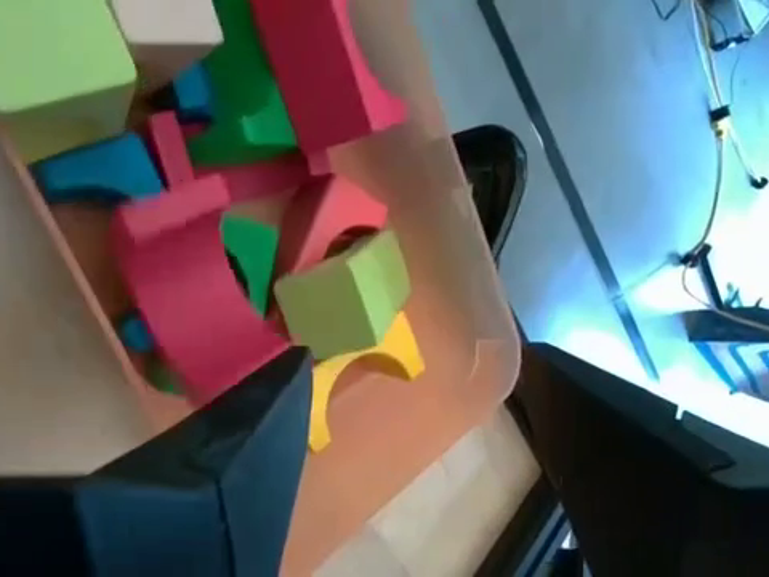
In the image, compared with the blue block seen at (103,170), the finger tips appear lower.
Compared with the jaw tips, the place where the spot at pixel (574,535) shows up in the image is lower.
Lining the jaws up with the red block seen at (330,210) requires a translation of 23mm left and 13mm up.
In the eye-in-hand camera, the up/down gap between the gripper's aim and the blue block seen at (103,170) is 35mm up.
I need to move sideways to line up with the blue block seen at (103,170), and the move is 81mm left.
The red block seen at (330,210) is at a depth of 194mm.
